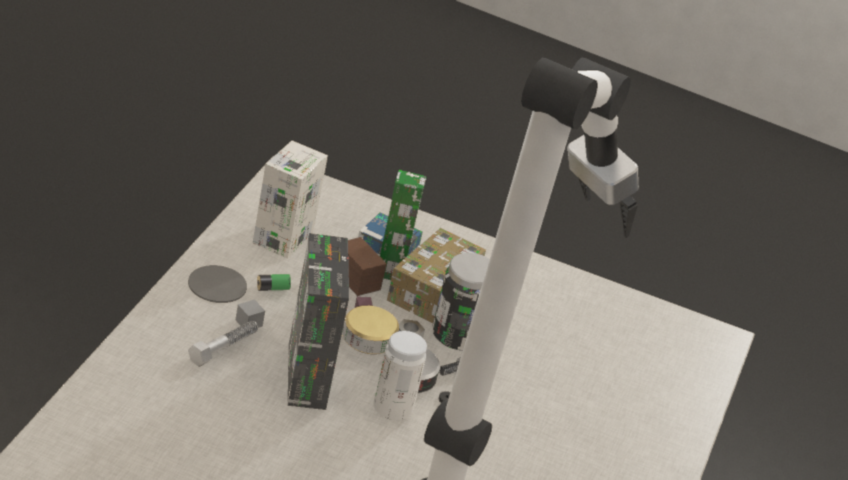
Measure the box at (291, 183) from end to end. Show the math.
True size ≈ 18.3 cm
Edges: (278, 254), (299, 144)
Size in pixels = √((299 - 278)² + (254 - 144)²) = 112 px
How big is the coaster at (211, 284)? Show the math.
True size ≈ 9.2 cm
Edges: (188, 284), (246, 284)
Size in pixels = 246 - 188 = 58 px
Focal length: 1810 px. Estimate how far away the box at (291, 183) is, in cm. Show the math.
Depth = focal length · true size / size in pixels = 1810 · 18.3 / 112 = 295.7 cm
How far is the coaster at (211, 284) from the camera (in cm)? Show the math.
Depth = focal length · true size / size in pixels = 1810 · 9.2 / 58 = 287.1 cm
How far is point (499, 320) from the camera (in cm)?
233.1
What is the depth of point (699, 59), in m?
5.319
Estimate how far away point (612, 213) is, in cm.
475.1
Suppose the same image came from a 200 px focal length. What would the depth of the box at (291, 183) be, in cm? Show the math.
Depth = focal length · true size / size in pixels = 200 · 18.3 / 112 = 32.7 cm
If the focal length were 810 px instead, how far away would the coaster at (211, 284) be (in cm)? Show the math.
Depth = focal length · true size / size in pixels = 810 · 9.2 / 58 = 128.5 cm
